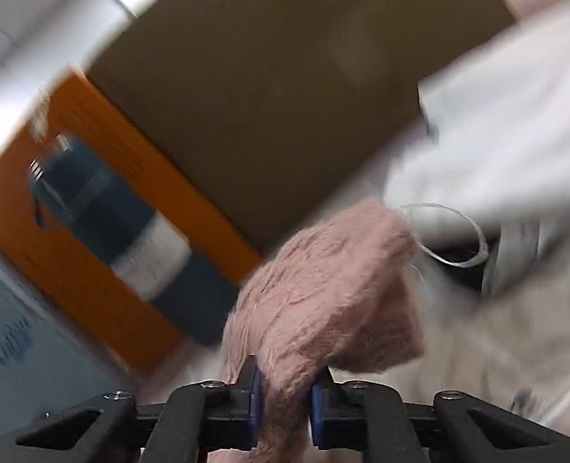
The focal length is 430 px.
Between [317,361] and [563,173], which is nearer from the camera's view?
[317,361]

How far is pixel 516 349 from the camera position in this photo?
0.161 meters

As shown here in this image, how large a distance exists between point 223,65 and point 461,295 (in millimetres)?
304

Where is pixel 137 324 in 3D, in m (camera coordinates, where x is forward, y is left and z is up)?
(0.433, 0.155, -0.097)

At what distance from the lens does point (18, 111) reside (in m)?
3.252

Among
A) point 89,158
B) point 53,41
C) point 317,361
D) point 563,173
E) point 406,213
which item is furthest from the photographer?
point 53,41

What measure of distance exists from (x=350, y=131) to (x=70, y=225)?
0.918ft

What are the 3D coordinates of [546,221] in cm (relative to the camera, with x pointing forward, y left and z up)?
(17.6, -12.2, 0.6)

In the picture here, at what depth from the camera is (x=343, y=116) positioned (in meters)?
0.425

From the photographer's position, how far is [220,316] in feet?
1.221

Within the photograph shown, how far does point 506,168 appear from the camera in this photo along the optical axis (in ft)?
0.646

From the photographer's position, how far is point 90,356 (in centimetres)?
39.1

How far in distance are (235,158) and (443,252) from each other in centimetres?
25.5

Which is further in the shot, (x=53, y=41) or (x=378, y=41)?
(x=53, y=41)

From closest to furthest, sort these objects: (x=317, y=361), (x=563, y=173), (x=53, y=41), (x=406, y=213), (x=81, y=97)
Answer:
(x=317, y=361), (x=563, y=173), (x=406, y=213), (x=81, y=97), (x=53, y=41)

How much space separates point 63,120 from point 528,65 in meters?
0.391

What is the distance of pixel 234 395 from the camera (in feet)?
0.303

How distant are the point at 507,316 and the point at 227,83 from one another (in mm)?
324

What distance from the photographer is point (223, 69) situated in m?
0.394

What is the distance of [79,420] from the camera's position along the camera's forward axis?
73 mm

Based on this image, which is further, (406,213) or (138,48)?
(138,48)

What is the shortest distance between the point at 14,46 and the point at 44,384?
400.9 cm

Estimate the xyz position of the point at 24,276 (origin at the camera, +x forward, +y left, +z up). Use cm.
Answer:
(39.9, 27.4, -4.3)
